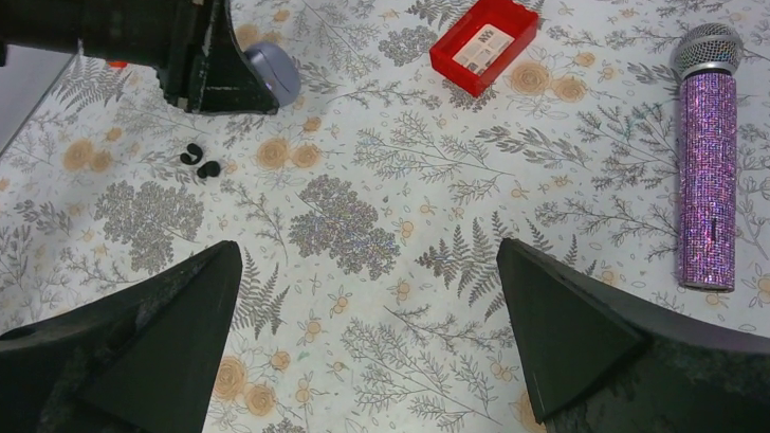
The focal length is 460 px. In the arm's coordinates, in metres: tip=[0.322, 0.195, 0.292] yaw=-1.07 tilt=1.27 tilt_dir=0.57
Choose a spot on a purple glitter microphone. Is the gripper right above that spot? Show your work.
Purple glitter microphone: pixel (708, 52)
Going straight down, the gripper lands at: (449, 332)
Gap right in the image ≈ 0.243 m
Gap up in the image ≈ 0.221 m
Image right, in the arm's axes = (cos(yaw), sin(yaw)) = (cos(-1.07), sin(-1.07)) = (0.480, -0.877)
Image up, in the arm's axes = (-sin(yaw), cos(yaw)) = (0.877, 0.480)
Move = gap right * image right + gap up * image up = 0.243 * (0.480, -0.877) + 0.221 * (0.877, 0.480) = (0.310, -0.107) m
Goal = tip + move = (0.322, 0.195) + (0.310, -0.107) = (0.632, 0.088) m
Length of the move = sqrt(0.310^2 + (-0.107)^2) = 0.328 m
Lined up (within 0.02 m)? 0.328 >= 0.02, so no
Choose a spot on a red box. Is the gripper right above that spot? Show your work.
Red box: pixel (496, 12)
Going straight down, the gripper lands at: (449, 332)
Gap right in the image ≈ 0.076 m
Gap up in the image ≈ 0.328 m
Image right, in the arm's axes = (cos(yaw), sin(yaw)) = (cos(-1.07), sin(-1.07)) = (0.480, -0.877)
Image up, in the arm's axes = (-sin(yaw), cos(yaw)) = (0.877, 0.480)
Move = gap right * image right + gap up * image up = 0.076 * (0.480, -0.877) + 0.328 * (0.877, 0.480) = (0.324, 0.091) m
Goal = tip + move = (0.322, 0.195) + (0.324, 0.091) = (0.646, 0.286) m
Length of the move = sqrt(0.324^2 + 0.091^2) = 0.337 m
Lined up (within 0.02 m)? 0.337 >= 0.02, so no
